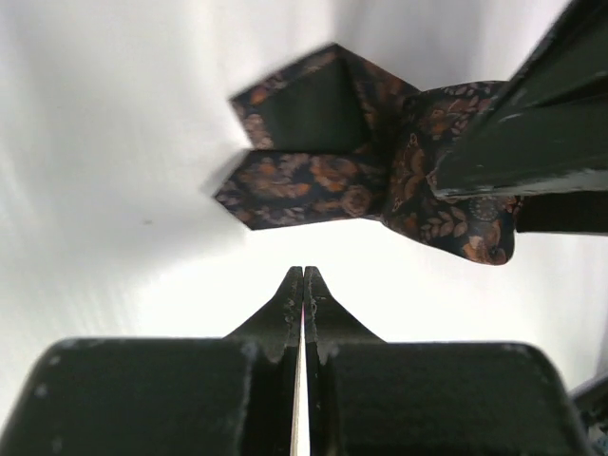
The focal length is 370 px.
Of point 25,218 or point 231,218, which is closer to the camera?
point 25,218

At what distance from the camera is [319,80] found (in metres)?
0.176

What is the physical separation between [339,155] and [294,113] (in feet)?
0.097

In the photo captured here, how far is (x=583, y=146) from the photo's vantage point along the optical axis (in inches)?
3.66

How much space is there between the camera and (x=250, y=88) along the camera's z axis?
0.540 ft

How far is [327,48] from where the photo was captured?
0.173 meters

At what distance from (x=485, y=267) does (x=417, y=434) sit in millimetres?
266

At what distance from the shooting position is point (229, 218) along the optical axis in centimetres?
17.8

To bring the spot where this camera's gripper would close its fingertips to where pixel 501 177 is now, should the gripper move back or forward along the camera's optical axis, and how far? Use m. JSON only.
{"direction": "back", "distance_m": 0.042}

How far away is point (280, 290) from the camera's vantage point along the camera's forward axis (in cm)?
11.6

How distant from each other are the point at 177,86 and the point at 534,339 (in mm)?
342

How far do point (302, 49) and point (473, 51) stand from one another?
0.106m

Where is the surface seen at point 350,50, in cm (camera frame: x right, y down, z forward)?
(2.1, -8.7, 17.7)

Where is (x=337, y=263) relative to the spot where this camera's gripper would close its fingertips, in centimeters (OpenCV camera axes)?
(1.9, 0.1, 6.2)

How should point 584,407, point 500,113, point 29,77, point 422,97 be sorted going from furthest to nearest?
point 584,407 → point 422,97 → point 29,77 → point 500,113

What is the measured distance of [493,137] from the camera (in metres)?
0.111

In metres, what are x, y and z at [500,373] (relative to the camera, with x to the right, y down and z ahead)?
(0.017, 0.013, 0.033)

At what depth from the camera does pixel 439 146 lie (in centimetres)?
14.8

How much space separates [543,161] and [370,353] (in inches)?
3.66

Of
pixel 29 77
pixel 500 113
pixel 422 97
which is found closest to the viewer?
pixel 500 113

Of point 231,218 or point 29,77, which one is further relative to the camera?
point 231,218

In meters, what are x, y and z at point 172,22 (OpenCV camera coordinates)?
(-0.053, -0.082, 0.145)

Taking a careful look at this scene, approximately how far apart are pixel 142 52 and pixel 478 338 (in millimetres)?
289

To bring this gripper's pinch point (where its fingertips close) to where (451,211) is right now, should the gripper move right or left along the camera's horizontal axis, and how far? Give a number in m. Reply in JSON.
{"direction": "right", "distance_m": 0.056}

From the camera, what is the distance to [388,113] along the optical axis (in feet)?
0.617

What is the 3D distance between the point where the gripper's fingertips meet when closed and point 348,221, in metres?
0.066

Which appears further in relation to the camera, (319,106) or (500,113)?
(319,106)
